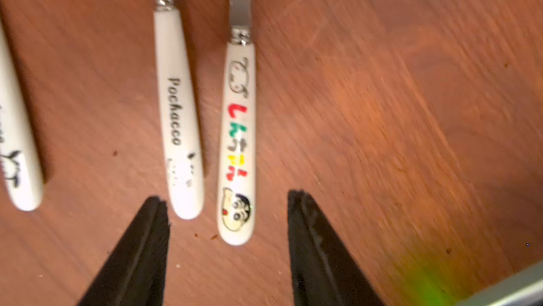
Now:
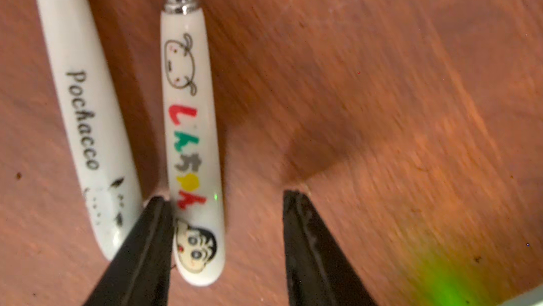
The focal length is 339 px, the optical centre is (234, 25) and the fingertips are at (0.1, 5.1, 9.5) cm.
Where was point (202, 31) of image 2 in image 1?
[253, 57]
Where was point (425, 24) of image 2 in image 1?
[399, 63]
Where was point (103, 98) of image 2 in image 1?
[187, 97]
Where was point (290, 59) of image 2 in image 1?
[308, 81]
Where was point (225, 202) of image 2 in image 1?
[257, 182]
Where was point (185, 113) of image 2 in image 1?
[239, 109]
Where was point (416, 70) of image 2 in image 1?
[395, 95]
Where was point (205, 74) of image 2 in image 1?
[252, 85]
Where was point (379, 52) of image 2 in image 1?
[369, 80]
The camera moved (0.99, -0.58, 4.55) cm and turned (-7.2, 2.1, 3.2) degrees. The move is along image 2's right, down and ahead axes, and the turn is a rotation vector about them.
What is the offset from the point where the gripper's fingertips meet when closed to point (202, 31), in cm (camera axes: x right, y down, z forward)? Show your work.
In image 1: (253, 57)
Lens distortion: small
Corrected for the turn = (253, 57) rotated by (7.2, -2.1, -3.2) degrees = (241, 14)
Parallax in x = 241 - 202 = 39 px
Pixels from centre = 241 - 234 = 7 px
Depth = (focal length * move right - pixels from centre * move ahead) / parallax = (339 * 0.99 - 7 * 4.55) / 39 = (335.61 - 31.85) / 39 = 303.76 / 39 = 7.8 cm
Right of the camera = (x - centre x) * depth / focal length = (202 - 234) * 7.8 / 339 = -0.7 cm
Down from the camera = (y - centre y) * depth / focal length = (31 - 25) * 7.8 / 339 = 0.1 cm
From the fingertips = (right, down, depth) - fingertips = (-0.7, 0.1, 7.8) - (0.1, 5.1, 9.5) = (-0.8, -5.0, -1.7) cm
Between the fingers? no
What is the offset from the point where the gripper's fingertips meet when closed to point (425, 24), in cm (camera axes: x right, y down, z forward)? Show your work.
In image 1: (399, 63)
Lens distortion: small
Corrected for the turn = (399, 63) rotated by (7.2, -2.1, -3.2) degrees = (384, 11)
Parallax in x = 384 - 425 = -41 px
Pixels from centre = 384 - 234 = 150 px
Depth = (focal length * move right - pixels from centre * move ahead) / parallax = (339 * 0.99 - 150 * 4.55) / (-41) = (335.61 - 682.5) / (-41) = -346.89 / (-41) = 8.5 cm
Right of the camera = (x - centre x) * depth / focal length = (425 - 234) * 8.5 / 339 = 4.8 cm
Down from the camera = (y - centre y) * depth / focal length = (24 - 25) * 8.5 / 339 = 0.0 cm
From the fingertips = (right, down, depth) - fingertips = (4.8, 0.0, 8.5) - (0.1, 5.1, 9.5) = (4.7, -5.1, -1.0) cm
Between the fingers? no
